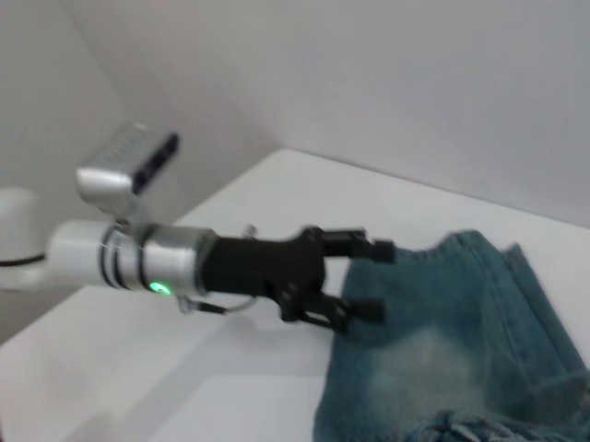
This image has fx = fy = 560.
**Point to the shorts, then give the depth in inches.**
x=442, y=360, 19.9 in

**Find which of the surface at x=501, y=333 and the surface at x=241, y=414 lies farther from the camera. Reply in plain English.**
My answer is the surface at x=241, y=414.

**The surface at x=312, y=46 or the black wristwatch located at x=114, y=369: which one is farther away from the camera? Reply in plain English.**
The camera can't see the black wristwatch from here.

